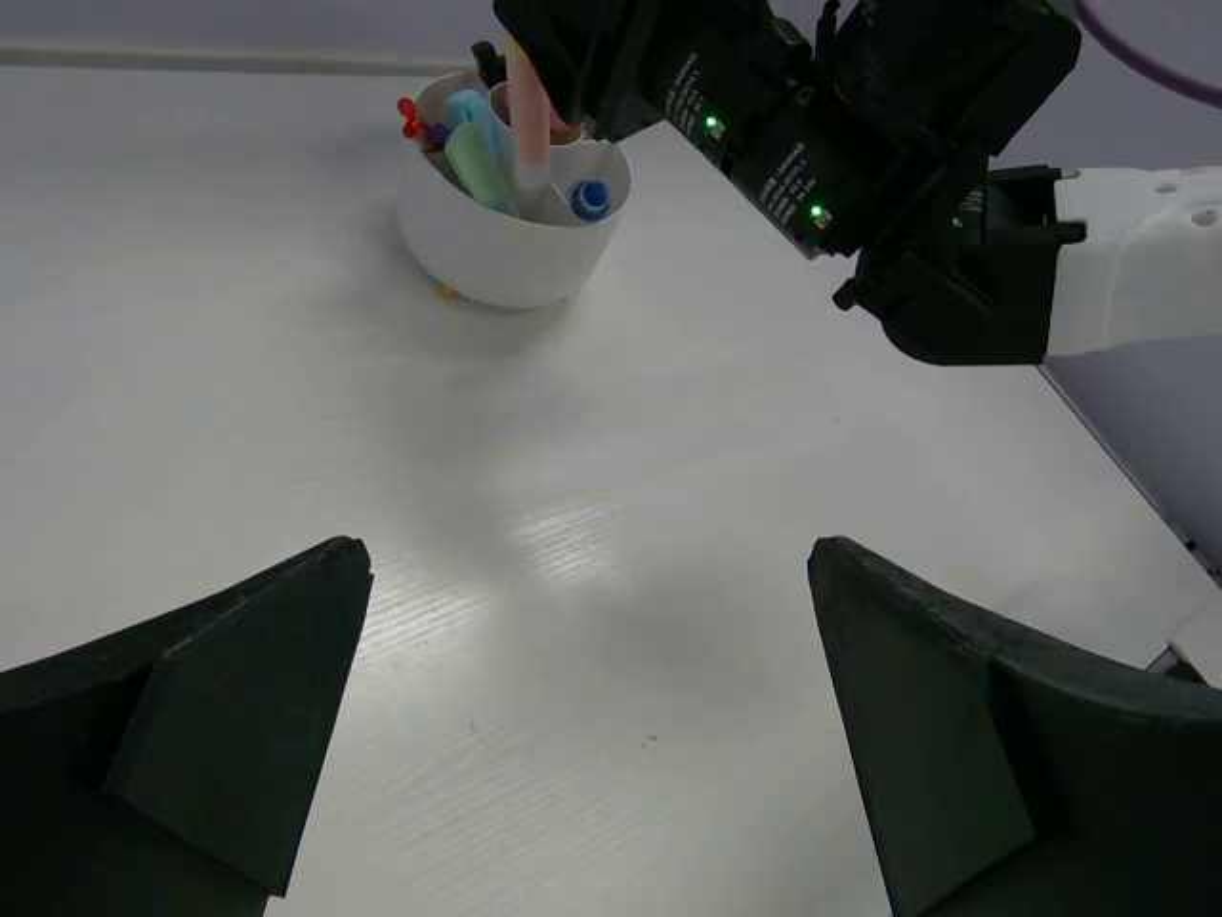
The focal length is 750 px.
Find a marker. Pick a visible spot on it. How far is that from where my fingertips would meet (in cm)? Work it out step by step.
Where the fingertips would meet: at (586, 550), depth ≈ 14.9 cm
Marker: at (468, 151), depth ≈ 41.4 cm
Forward = object depth − fingertip depth = 41.4 − 14.9 = 26.5 cm
Right of the fingertips ≈ -7.6 cm
Down from the fingertips ≈ -19.3 cm
Straight-line distance = √(forward² + right² + down²) = √(26.5² + (-7.6)² + (-19.3)²) = 33.7 cm
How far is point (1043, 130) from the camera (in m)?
0.75
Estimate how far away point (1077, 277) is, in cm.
28.4
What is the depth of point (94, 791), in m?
0.07
